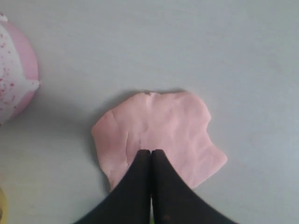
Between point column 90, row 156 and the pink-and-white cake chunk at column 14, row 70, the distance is 2.7 inches.
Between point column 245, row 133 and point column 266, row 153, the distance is 0.8 inches.
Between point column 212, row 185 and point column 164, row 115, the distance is 2.3 inches.
